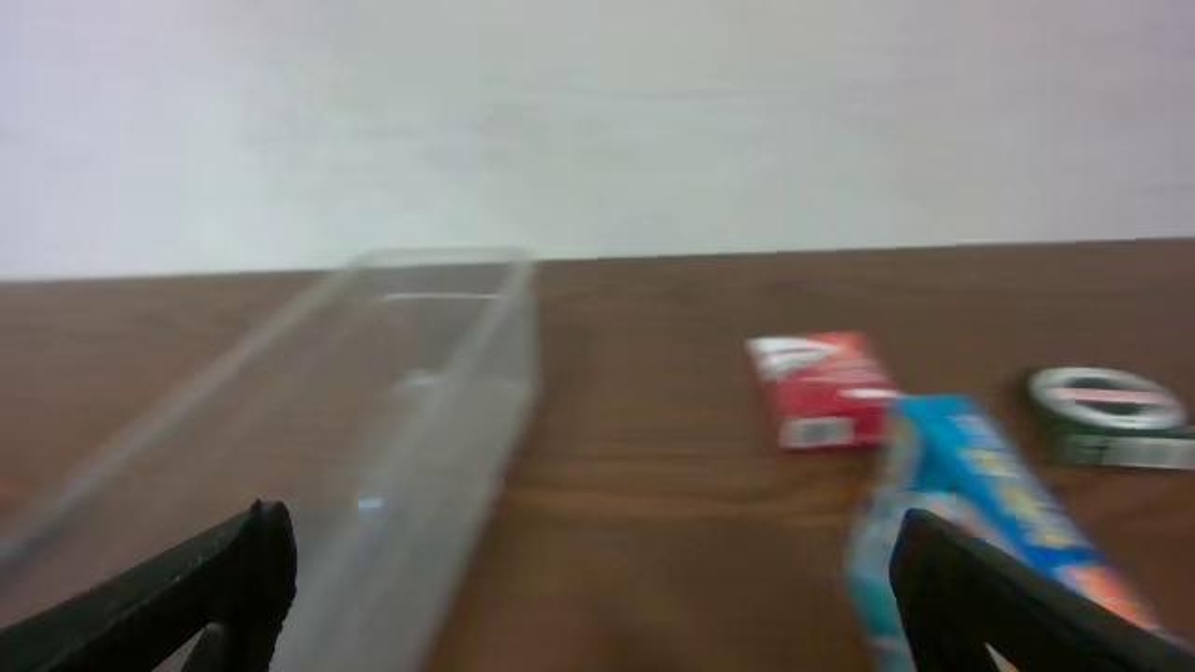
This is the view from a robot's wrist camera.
How far does the camera sit from the red box at (x=822, y=391)?
[A] 226 millimeters
[B] 522 millimeters
[C] 794 millimeters
[D] 343 millimeters
D
How far does the camera sit from the blue packet at (x=981, y=514)?
[A] 585 millimeters
[B] 181 millimeters
[C] 325 millimeters
B
Tell me the distance between the red box at (x=822, y=391) and the blue packet at (x=981, y=514).
[A] 89 millimeters
[B] 165 millimeters
B
